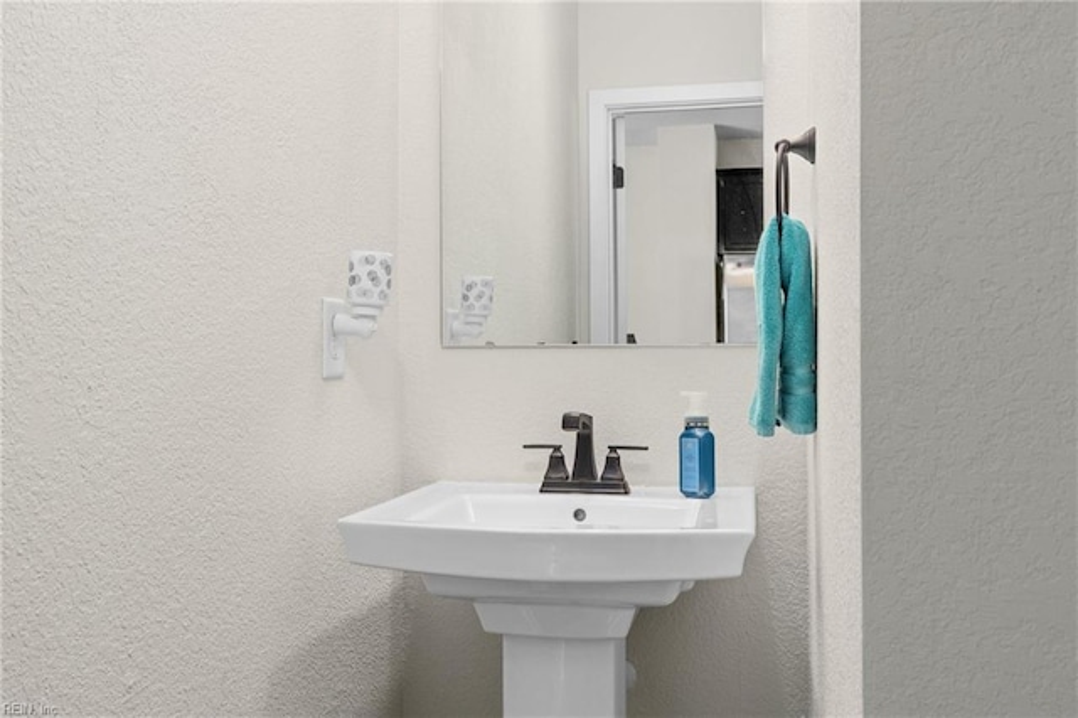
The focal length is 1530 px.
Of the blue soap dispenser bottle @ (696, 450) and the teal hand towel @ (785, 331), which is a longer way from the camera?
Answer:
The blue soap dispenser bottle is farther.
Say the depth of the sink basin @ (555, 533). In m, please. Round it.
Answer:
I'd estimate 2.3 metres.
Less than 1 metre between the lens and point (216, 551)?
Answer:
No
